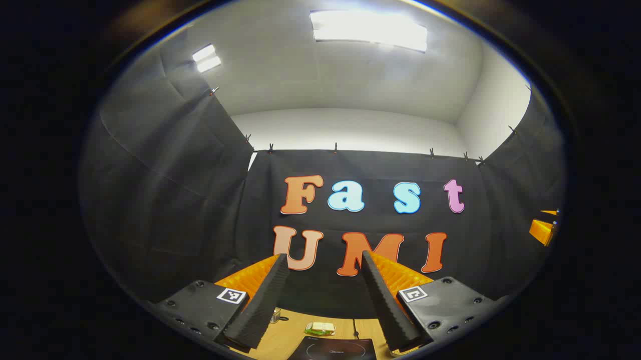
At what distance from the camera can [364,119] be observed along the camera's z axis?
240.5cm

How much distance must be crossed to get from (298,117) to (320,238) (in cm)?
239.3

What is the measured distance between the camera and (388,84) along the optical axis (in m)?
1.820

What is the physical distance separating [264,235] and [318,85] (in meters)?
2.388

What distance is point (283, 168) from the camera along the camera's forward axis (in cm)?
122.1

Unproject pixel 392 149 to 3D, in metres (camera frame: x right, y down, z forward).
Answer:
(0.969, -0.525, 2.065)

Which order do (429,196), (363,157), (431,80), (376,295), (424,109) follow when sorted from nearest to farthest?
(376,295), (429,196), (363,157), (431,80), (424,109)

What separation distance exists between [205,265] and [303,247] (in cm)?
59.9

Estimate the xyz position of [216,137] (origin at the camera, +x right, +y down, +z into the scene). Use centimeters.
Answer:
(-65.4, -32.2, 82.0)

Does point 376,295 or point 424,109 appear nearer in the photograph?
point 376,295

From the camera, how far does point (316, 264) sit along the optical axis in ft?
2.681

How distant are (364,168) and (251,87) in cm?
245.0

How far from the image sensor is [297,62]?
1652mm

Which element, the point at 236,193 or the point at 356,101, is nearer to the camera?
the point at 236,193

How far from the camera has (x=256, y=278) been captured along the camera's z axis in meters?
0.095

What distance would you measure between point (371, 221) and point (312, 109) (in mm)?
2522

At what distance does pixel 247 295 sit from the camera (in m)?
0.065

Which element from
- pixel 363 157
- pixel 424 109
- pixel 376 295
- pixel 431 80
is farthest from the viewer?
pixel 424 109

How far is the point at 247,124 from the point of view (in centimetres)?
265.3

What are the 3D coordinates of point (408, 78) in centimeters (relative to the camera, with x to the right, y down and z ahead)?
(121.7, -166.6, 157.9)

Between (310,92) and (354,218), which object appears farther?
(310,92)

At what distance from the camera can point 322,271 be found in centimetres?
79.4

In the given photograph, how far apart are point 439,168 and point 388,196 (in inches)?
21.16
